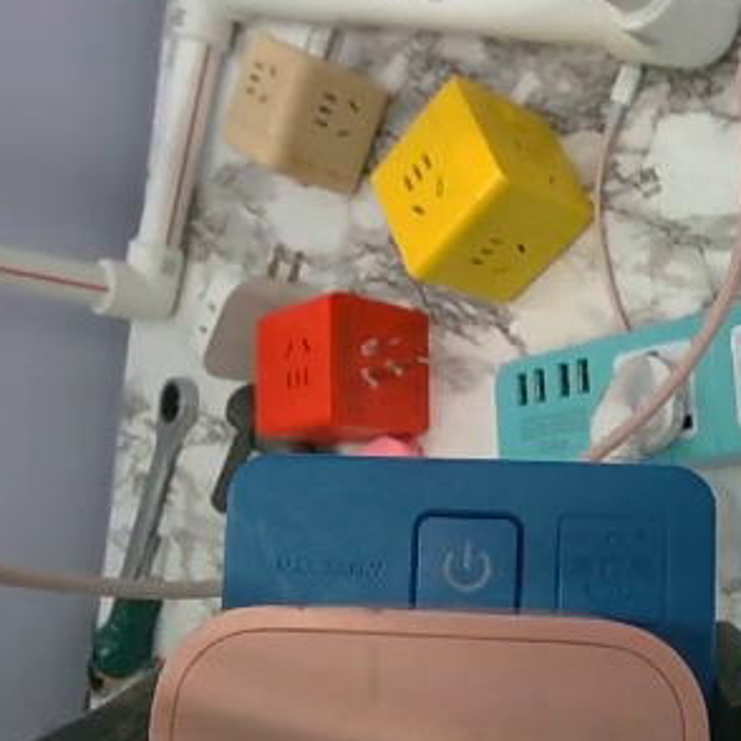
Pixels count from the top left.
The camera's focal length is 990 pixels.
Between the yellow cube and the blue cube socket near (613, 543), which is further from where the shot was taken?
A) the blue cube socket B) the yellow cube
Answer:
B) the yellow cube
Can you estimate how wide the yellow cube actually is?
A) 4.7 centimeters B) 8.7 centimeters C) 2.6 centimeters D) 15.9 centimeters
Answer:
B) 8.7 centimeters
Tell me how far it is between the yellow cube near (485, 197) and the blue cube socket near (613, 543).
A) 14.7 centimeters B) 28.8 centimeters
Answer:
B) 28.8 centimeters
